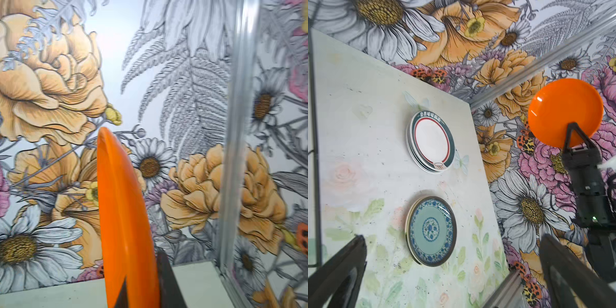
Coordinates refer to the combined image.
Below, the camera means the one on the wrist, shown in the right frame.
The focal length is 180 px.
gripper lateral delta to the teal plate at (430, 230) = Left by 56 millimeters
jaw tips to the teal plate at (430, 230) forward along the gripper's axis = 251 millimeters
